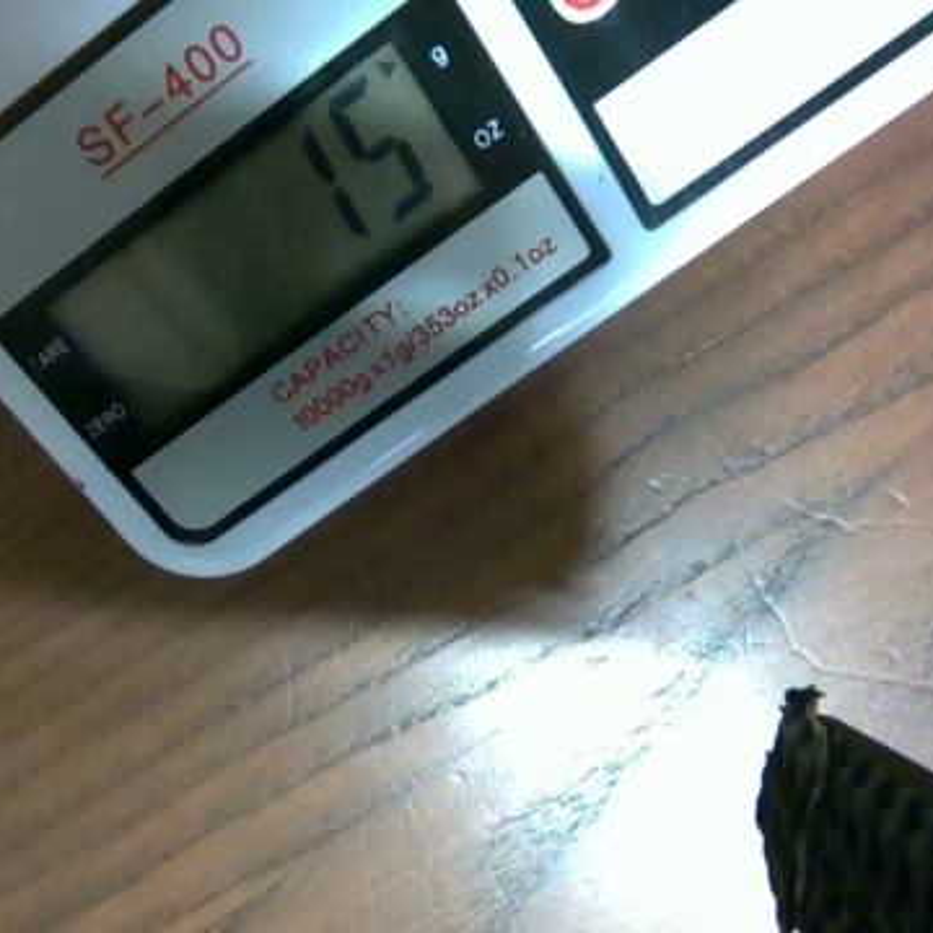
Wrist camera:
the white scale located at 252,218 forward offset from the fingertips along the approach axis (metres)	0.034
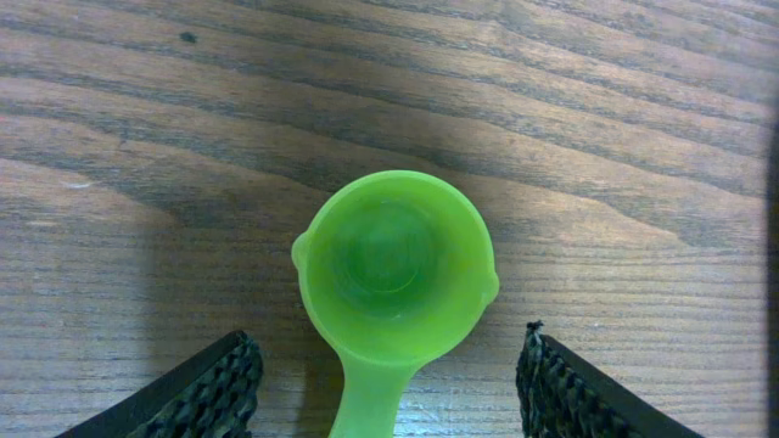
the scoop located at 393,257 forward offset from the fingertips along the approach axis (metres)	0.023
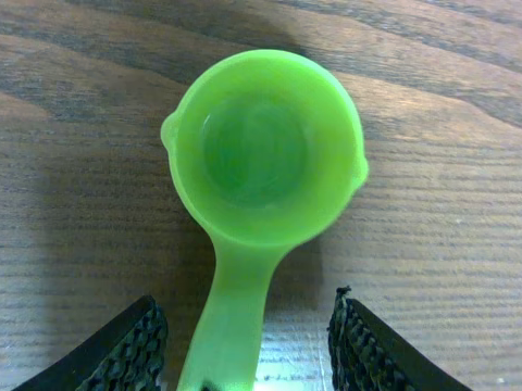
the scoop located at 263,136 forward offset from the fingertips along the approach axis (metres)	0.029
